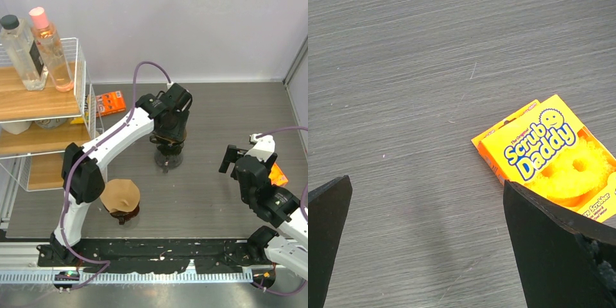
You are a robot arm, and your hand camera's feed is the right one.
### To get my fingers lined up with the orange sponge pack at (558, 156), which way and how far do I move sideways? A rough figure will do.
right 14 cm

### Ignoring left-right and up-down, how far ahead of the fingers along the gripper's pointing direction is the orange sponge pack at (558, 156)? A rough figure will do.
10 cm

